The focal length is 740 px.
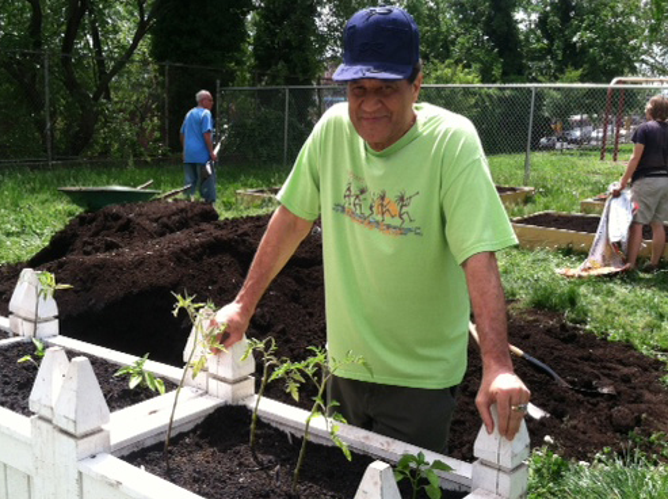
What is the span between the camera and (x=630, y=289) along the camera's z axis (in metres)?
7.63

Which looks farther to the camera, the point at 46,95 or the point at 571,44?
the point at 571,44

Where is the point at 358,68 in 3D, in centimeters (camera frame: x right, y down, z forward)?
(7, -53, 218)

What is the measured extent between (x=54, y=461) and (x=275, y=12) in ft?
64.2

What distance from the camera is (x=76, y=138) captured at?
17.5m

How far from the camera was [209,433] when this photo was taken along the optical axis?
2.49m

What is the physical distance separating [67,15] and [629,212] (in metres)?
15.2

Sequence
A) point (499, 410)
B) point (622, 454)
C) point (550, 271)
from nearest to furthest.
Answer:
1. point (499, 410)
2. point (622, 454)
3. point (550, 271)

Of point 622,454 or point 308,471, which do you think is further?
point 622,454

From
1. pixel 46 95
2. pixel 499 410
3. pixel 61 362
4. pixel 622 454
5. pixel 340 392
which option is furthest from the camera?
pixel 46 95

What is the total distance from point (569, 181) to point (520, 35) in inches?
911

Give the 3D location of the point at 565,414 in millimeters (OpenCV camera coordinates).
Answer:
(1409, 1002, 4551)

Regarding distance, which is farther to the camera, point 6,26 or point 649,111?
point 6,26

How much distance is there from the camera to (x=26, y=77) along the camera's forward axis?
1624 cm

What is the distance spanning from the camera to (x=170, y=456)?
230cm

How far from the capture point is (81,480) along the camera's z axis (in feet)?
6.93

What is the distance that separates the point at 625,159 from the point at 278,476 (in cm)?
2239

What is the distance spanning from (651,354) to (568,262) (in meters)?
3.09

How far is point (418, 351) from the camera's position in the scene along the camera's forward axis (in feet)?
7.90

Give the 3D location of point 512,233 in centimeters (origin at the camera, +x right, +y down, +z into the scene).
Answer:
(51, -4, 212)

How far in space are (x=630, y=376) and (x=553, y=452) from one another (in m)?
1.54

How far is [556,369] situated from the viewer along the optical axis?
5269 mm

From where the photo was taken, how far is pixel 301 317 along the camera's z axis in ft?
18.7
